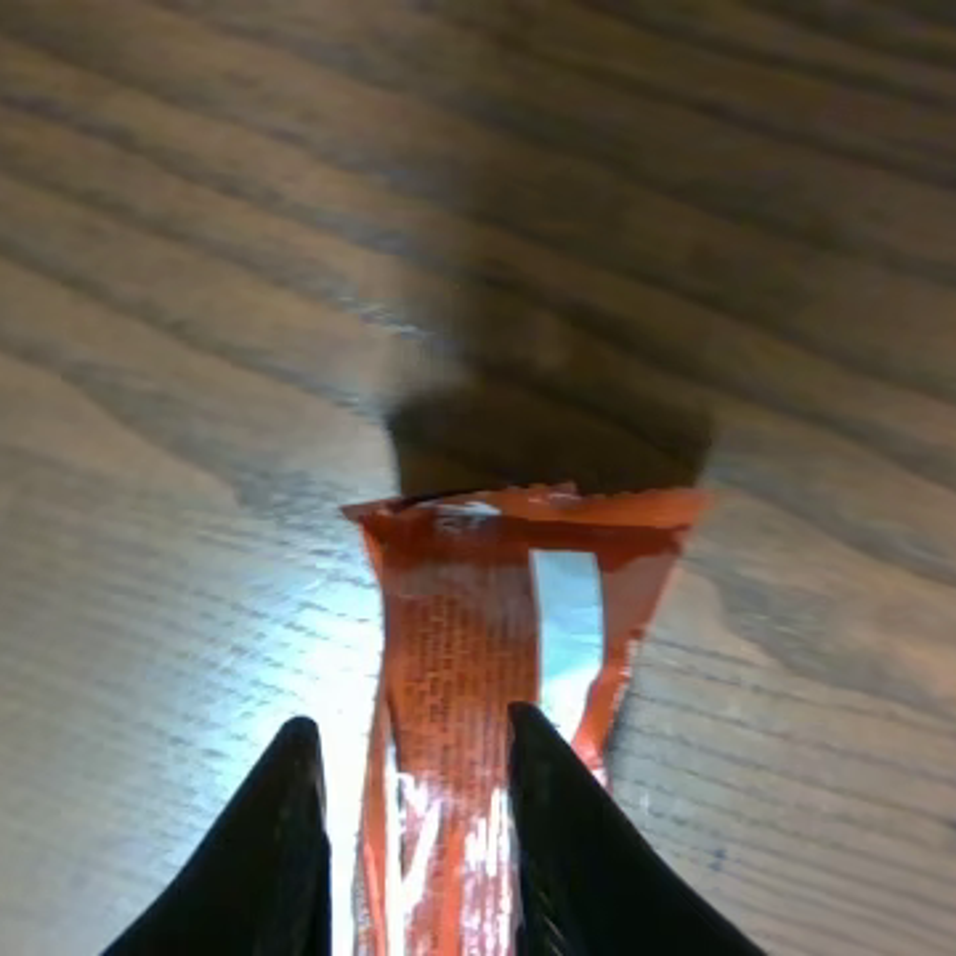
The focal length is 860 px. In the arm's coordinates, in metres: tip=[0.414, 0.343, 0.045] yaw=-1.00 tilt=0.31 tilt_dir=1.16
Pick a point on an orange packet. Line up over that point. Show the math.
Orange packet: at (479, 612)
Spot straight below the gripper: (419, 709)
Gap right in the picture ≈ 0.008 m
Gap up in the picture ≈ 0.014 m
Picture right, in the arm's axes = (cos(yaw), sin(yaw)) = (cos(-1.00), sin(-1.00)) = (0.540, -0.841)
Picture up, in the arm's axes = (-sin(yaw), cos(yaw)) = (0.841, 0.540)
Move = gap right × picture right + gap up × picture up = 0.008 × (0.540, -0.841) + 0.014 × (0.841, 0.540) = (0.016, 0.001) m
Goal = tip + move = (0.414, 0.343) + (0.016, 0.001) = (0.430, 0.344) m
Length of the move = √(0.016² + 0.001²) = 0.016 m
Lined up before moving (within 0.02 m)? 0.016 < 0.02, so yes
